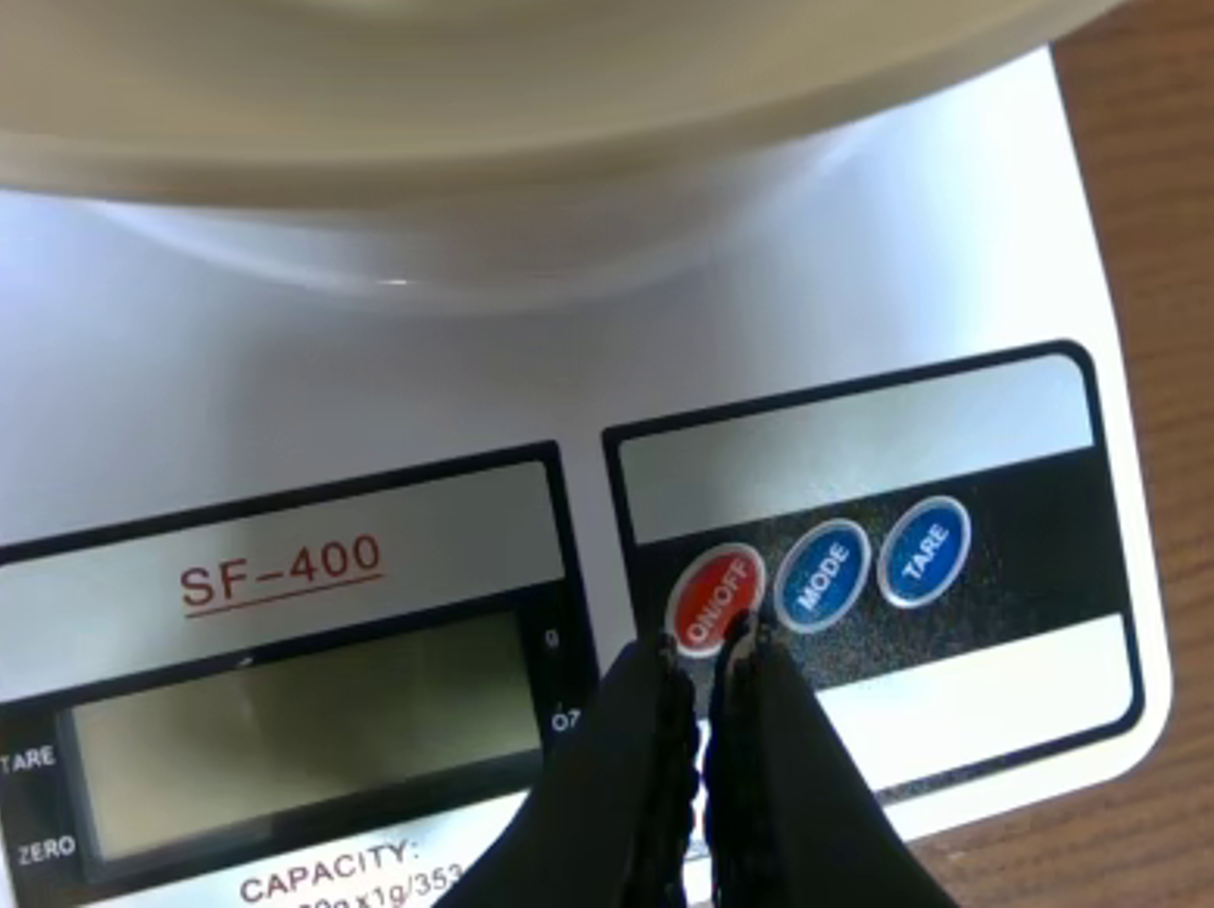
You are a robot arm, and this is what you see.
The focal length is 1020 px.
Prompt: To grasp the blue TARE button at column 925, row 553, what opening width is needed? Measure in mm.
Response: 11 millimetres

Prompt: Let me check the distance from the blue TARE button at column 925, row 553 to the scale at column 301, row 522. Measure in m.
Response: 0.079 metres

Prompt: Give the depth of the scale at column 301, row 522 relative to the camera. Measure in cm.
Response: 11.9 centimetres

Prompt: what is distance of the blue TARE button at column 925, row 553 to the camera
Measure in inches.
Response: 5.3 inches

